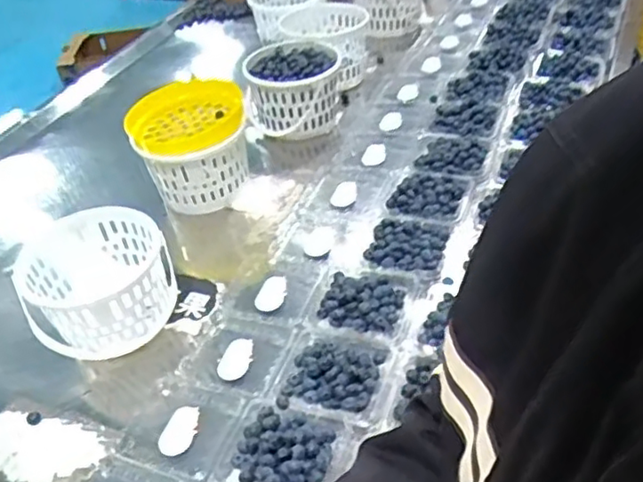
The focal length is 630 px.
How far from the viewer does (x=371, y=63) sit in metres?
1.385

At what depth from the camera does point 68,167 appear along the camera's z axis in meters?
1.124

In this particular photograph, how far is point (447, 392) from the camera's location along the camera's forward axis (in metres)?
0.315

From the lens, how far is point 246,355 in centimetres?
77.0

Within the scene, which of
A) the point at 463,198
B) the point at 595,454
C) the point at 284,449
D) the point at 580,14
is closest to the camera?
the point at 595,454

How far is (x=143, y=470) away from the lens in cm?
65.4

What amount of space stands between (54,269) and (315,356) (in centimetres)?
37.6

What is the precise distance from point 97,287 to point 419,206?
479 millimetres

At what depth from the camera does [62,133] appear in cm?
144.1

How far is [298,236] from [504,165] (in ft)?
1.193

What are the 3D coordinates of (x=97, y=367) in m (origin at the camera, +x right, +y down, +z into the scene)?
(-0.286, 0.162, 0.786)

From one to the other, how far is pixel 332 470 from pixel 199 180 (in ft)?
1.677

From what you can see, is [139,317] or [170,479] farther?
[139,317]

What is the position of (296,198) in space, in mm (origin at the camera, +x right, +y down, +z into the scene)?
(-41, -68, 1027)

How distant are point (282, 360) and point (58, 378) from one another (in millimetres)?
290

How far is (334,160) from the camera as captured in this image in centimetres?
109.4

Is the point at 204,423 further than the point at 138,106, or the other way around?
the point at 138,106

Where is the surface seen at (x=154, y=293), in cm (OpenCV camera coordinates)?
(-21.5, 6.8, 80.0)

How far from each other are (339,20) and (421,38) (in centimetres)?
22.4

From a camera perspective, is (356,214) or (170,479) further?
(356,214)

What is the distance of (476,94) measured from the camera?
118.1 centimetres

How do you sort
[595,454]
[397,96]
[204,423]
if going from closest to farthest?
[595,454]
[204,423]
[397,96]

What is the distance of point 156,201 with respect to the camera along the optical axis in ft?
4.147
